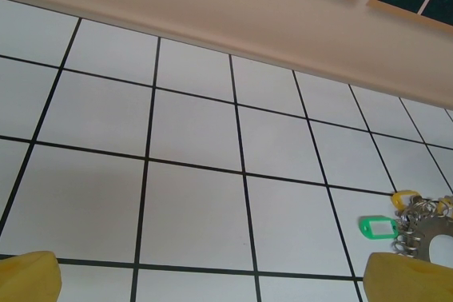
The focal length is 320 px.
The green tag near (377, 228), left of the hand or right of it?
right
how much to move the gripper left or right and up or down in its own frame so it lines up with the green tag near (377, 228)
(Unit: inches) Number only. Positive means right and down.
(7.0, 5.9)
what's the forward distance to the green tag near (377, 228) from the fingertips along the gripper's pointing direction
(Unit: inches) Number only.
7.7
